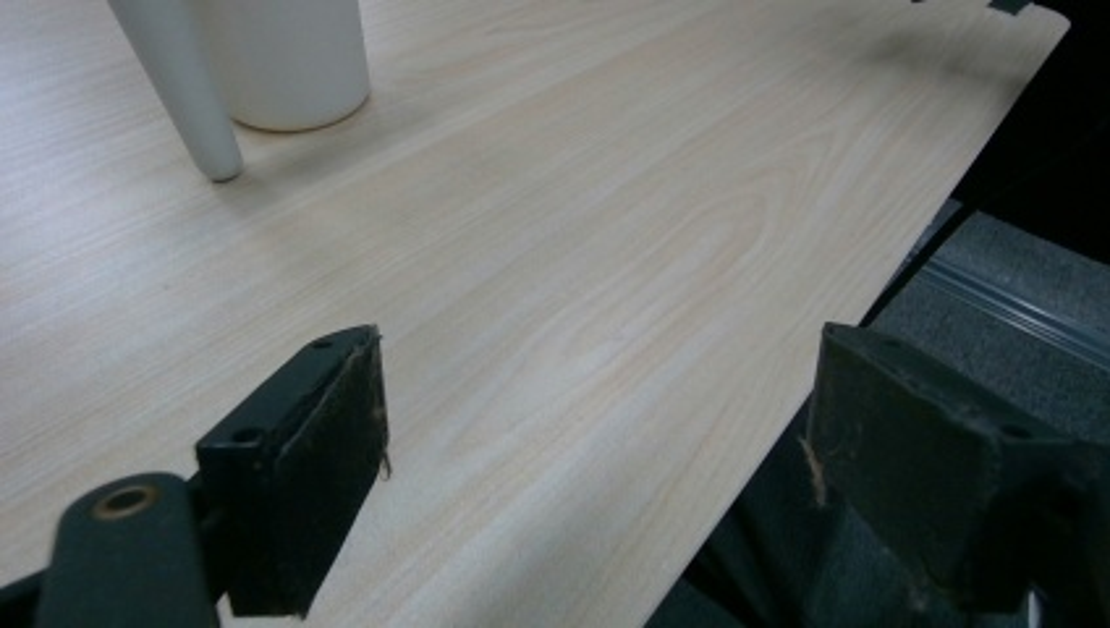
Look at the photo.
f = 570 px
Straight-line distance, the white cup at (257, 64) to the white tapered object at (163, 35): 1.9 in.
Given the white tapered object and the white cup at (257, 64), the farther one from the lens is the white cup.
